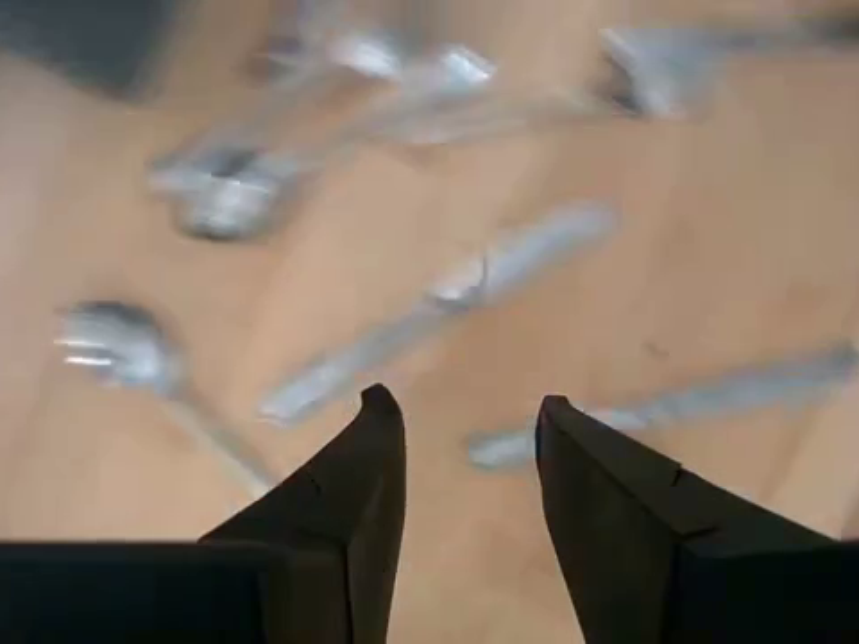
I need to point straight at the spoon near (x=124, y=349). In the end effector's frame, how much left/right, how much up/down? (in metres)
Left: 0.166 m, down: 0.060 m.
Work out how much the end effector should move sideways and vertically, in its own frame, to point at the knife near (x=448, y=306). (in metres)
Right: 0.006 m, down: 0.040 m.
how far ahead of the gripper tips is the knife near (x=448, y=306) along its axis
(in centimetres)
19.7 cm.
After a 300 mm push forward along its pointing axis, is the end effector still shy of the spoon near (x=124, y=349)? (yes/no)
No.
